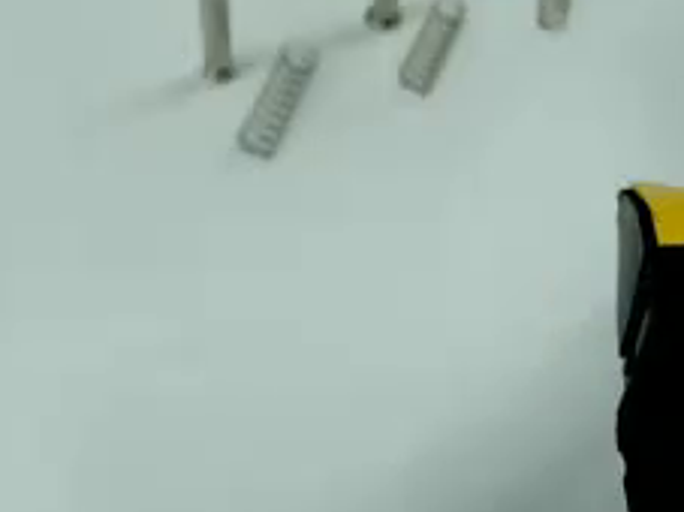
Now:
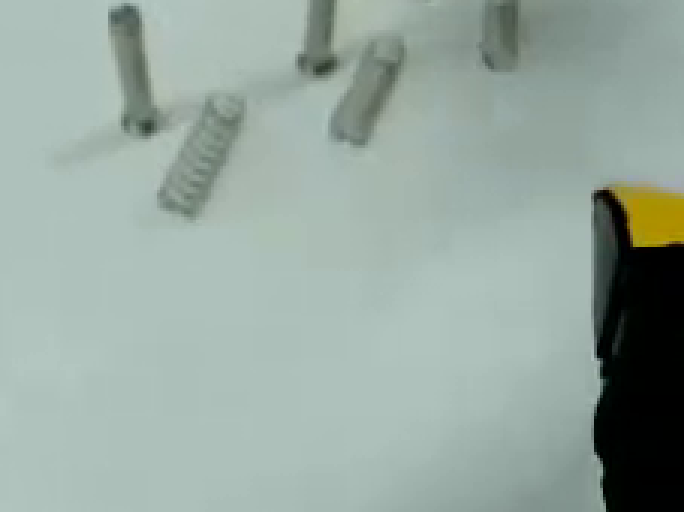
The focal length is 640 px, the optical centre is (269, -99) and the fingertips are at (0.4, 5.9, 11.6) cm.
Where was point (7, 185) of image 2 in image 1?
[84, 133]
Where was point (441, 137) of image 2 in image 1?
[501, 90]
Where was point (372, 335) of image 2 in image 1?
[435, 275]
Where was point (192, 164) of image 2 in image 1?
[269, 109]
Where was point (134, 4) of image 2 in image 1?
out of view
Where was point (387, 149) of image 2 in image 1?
[450, 100]
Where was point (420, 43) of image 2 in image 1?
[479, 1]
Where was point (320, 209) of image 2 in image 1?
[387, 155]
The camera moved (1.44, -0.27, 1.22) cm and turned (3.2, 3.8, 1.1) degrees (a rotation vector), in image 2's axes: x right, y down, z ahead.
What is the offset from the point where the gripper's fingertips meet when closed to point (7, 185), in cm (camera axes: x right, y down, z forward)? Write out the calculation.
Same point in image 1: (84, 133)
Lens distortion: too large to triangulate
Estimated depth ≈ 21.2 cm
Right of the camera ≈ -10.0 cm
Down from the camera ≈ 10.8 cm
From the fingertips = (right, down, depth) − fingertips = (-10.0, 10.8, 21.2) − (0.4, 5.9, 11.6) = (-10.4, 4.9, 9.6) cm
Between the fingers? no
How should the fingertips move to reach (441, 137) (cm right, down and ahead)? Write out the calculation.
Same point in image 1: (501, 90)
Lens distortion: too large to triangulate
Estimated depth ≈ 24.1 cm
Right of the camera ≈ 7.0 cm
Down from the camera ≈ 9.6 cm
From the fingertips = (right, down, depth) − fingertips = (7.0, 9.6, 24.1) − (0.4, 5.9, 11.6) = (6.6, 3.7, 12.5) cm
Between the fingers? no
